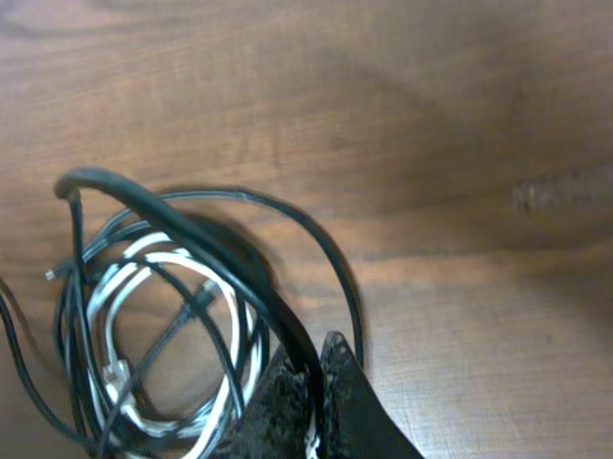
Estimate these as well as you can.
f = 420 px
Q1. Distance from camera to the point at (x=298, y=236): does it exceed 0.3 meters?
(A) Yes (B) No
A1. B

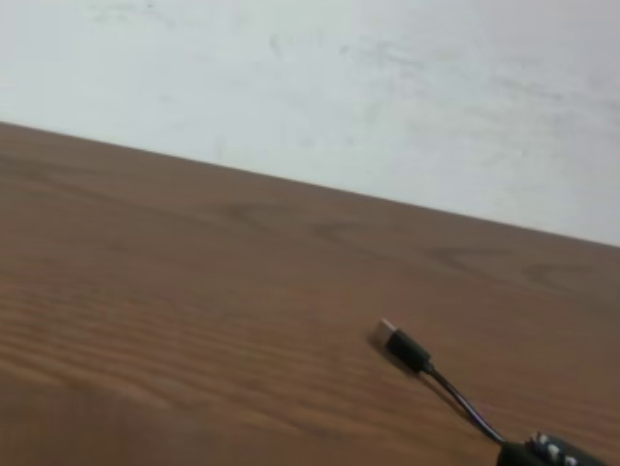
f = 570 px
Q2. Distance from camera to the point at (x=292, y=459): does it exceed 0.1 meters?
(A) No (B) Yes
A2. B

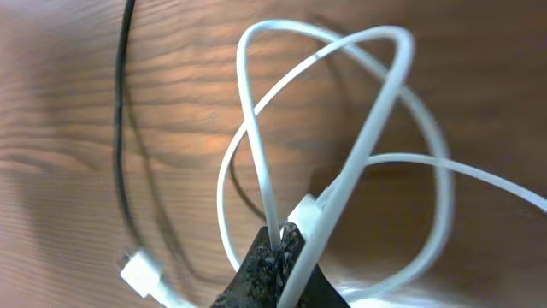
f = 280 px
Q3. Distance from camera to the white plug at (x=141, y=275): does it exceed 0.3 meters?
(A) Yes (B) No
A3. B

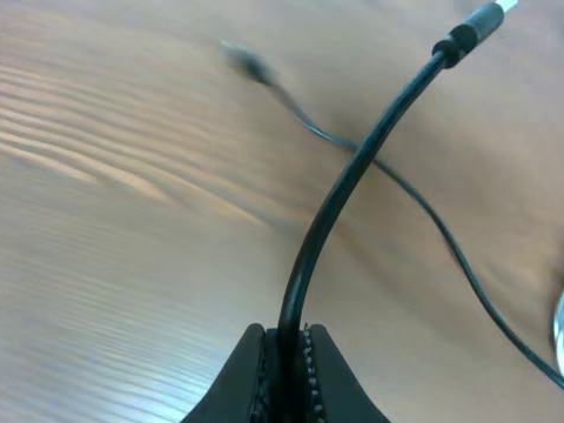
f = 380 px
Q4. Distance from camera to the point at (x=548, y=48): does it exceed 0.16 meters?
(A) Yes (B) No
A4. A

